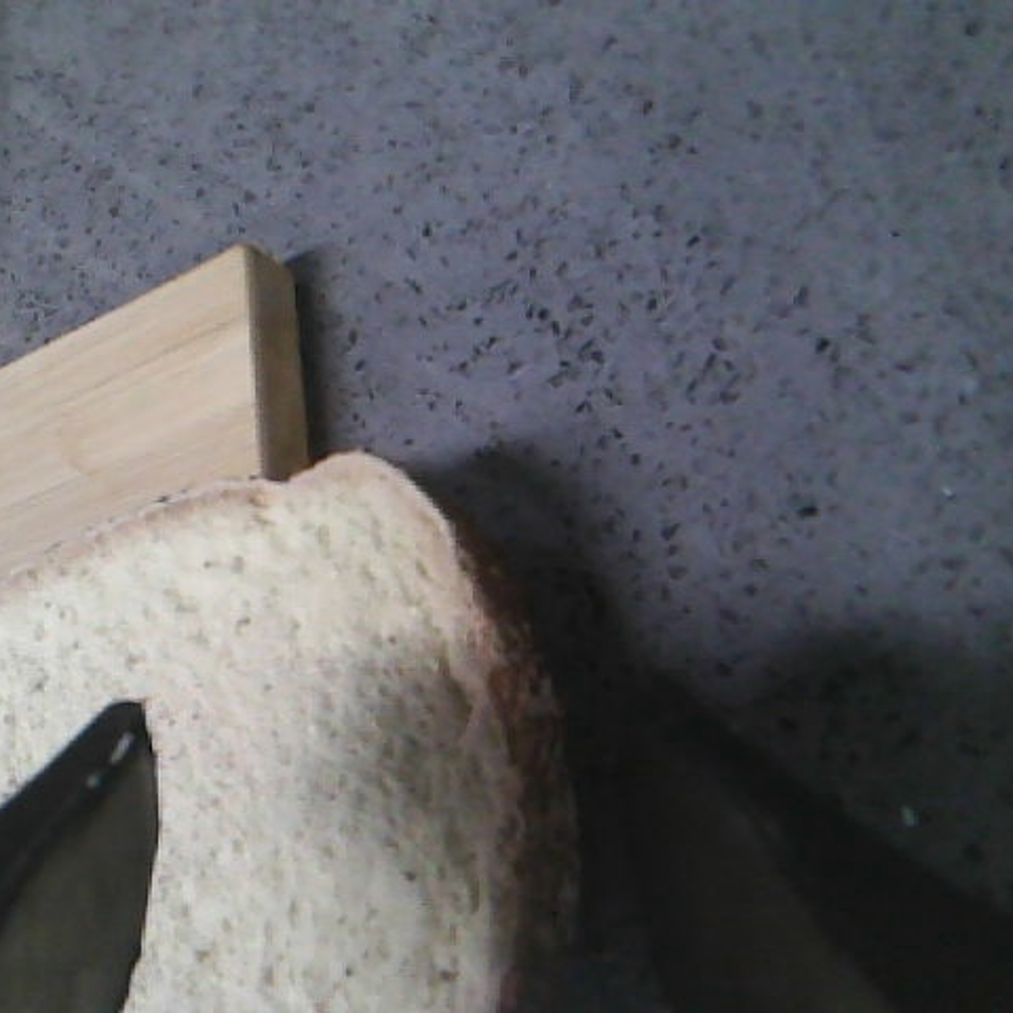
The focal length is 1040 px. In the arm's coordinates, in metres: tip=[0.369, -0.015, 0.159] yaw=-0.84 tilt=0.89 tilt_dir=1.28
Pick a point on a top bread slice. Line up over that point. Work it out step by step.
Top bread slice: pixel (366, 849)
Going straight down, the gripper lands at: (508, 783)
Offset right in the picture ≈ -0.022 m
Offset up in the picture ≈ -0.007 m
Picture right, in the arm's axes = (cos(yaw), sin(yaw)) = (cos(-0.84), sin(-0.84)) = (0.667, -0.745)
Picture up, in the arm's axes = (-sin(yaw), cos(yaw)) = (0.745, 0.667)
Move = offset right * picture right + offset up * picture up = -0.022 * (0.667, -0.745) + (-0.007) * (0.745, 0.667) = (-0.020, 0.012) m
Target = tip + move = (0.369, -0.015) + (-0.020, 0.012) = (0.349, -0.003) m
Length of the move = sqrt((-0.020)^2 + 0.012^2) = 0.023 m
Lined up before the move (within 0.02 m)? 0.023 >= 0.02, so no
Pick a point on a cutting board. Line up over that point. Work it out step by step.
Cutting board: pixel (174, 395)
Going straight down, the gripper lands at: (508, 783)
Offset right in the picture ≈ -0.080 m
Offset up in the picture ≈ 0.085 m
Picture right, in the arm's axes = (cos(yaw), sin(yaw)) = (cos(-0.84), sin(-0.84)) = (0.667, -0.745)
Picture up, in the arm's axes = (-sin(yaw), cos(yaw)) = (0.745, 0.667)
Move = offset right * picture right + offset up * picture up = -0.080 * (0.667, -0.745) + 0.085 * (0.745, 0.667) = (0.010, 0.116) m
Target = tip + move = (0.369, -0.015) + (0.010, 0.116) = (0.379, 0.101) m
Length of the move = sqrt(0.010^2 + 0.116^2) = 0.116 m
Lined up before the move (within 0.02 m)? 0.116 >= 0.02, so no
